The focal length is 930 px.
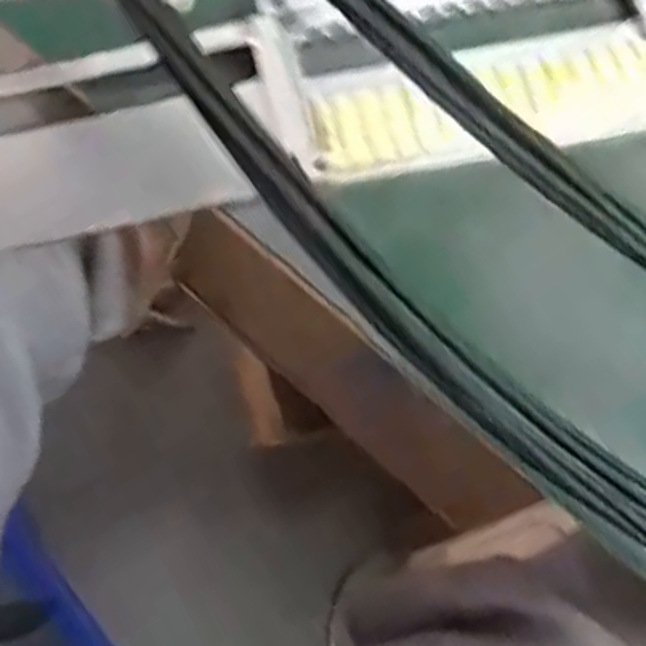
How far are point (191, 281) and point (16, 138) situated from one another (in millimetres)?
465

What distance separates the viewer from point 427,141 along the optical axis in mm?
454

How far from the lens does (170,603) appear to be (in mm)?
1034

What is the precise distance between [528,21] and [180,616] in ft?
2.523

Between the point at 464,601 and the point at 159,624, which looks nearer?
the point at 464,601

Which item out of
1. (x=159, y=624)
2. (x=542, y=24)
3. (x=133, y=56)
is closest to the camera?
(x=133, y=56)

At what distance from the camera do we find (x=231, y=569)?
1.051 m

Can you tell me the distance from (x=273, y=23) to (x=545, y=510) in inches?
21.00

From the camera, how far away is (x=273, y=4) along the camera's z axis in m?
0.442

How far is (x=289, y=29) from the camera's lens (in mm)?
445

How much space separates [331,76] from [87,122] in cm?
12.1

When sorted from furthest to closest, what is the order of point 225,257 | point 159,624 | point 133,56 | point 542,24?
point 159,624 > point 225,257 > point 542,24 > point 133,56

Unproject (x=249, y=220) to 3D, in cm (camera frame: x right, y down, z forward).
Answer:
(-3.5, -4.8, 43.2)

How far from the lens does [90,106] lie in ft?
1.413

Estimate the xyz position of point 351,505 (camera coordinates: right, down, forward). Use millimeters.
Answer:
(29, 198, 1055)

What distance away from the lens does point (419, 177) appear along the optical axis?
444 mm

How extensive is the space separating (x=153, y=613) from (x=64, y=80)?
739mm

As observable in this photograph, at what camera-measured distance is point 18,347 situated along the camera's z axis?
44.9 centimetres

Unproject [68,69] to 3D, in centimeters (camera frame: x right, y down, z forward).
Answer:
(-12.2, -12.1, 42.4)

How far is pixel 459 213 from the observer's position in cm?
43.5

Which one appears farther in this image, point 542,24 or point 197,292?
point 197,292

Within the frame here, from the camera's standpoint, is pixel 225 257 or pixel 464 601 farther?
pixel 225 257

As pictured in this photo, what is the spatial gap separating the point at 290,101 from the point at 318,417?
1.714 ft
